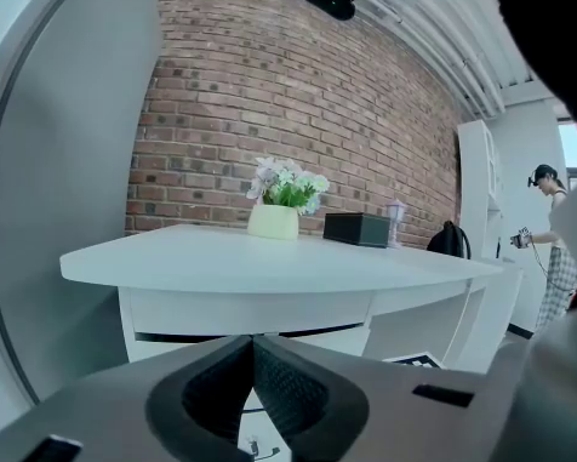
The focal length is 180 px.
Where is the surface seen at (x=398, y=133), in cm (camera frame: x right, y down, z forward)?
(70.7, -61.5, 106.1)

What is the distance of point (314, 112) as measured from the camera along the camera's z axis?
0.809m

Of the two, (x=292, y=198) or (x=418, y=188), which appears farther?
(x=418, y=188)

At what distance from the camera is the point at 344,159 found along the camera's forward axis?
2.925 feet

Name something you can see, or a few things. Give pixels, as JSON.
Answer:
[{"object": "rounded white tabletop", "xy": [270, 262]}]

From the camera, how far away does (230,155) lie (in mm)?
676

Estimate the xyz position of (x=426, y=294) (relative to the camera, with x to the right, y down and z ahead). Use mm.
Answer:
(290, 123, 336)

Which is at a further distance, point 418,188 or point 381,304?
point 418,188

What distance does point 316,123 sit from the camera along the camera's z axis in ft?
2.684

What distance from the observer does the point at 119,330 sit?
410 mm

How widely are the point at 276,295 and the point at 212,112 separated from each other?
758 millimetres

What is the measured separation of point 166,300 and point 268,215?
1.000 ft

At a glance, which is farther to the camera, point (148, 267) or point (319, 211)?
point (319, 211)

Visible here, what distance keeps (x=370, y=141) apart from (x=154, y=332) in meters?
1.172

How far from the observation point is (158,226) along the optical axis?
581 mm

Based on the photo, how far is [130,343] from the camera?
5.03 inches

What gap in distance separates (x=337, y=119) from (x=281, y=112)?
298 millimetres

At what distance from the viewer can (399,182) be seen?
3.529 feet
